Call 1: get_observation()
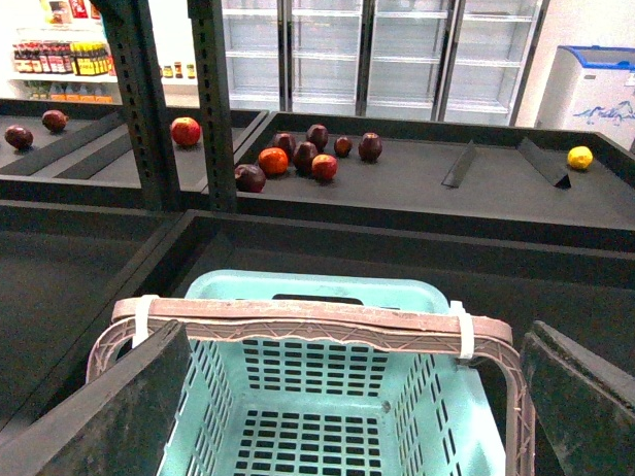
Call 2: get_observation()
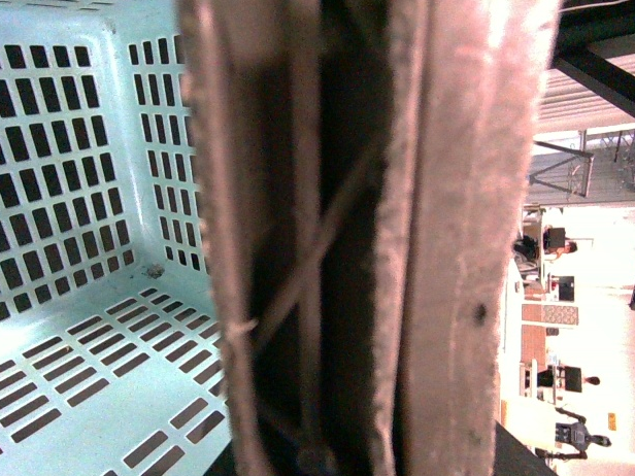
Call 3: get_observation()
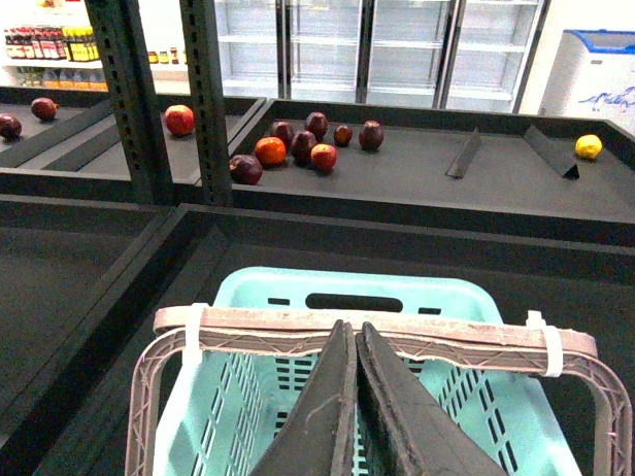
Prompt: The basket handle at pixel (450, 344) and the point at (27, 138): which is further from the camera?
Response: the point at (27, 138)

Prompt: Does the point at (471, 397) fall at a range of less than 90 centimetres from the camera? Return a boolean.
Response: true

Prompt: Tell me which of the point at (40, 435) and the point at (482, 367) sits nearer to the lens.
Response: the point at (482, 367)

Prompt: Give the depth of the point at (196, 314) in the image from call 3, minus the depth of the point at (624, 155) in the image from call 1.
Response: -105.1 centimetres

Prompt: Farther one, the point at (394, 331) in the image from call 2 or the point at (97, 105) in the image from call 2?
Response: the point at (97, 105) in the image from call 2

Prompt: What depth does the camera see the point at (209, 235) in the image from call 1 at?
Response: ~87.6 centimetres

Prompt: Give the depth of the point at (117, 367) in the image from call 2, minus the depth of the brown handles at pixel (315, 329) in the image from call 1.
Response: -16.3 centimetres

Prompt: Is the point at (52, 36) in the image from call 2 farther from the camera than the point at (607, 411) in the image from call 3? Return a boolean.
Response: false

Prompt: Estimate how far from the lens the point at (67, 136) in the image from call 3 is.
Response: ~139.1 centimetres

